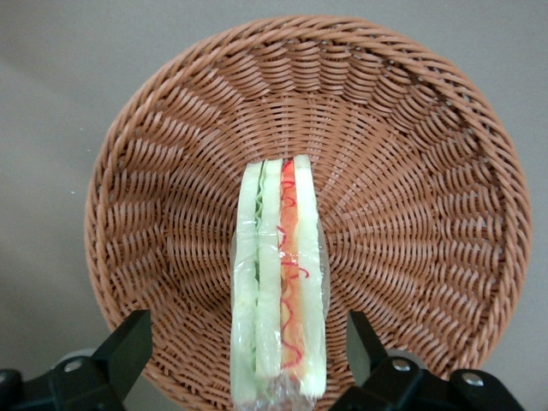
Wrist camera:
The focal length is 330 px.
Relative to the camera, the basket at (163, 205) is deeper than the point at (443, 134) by 45 mm.
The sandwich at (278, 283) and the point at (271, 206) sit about 51 mm from each other.
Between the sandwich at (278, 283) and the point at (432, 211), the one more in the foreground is the sandwich at (278, 283).
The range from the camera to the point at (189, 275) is 272 mm.
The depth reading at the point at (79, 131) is 268 mm.
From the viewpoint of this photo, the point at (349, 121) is 246 mm away.
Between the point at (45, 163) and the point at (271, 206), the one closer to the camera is the point at (271, 206).
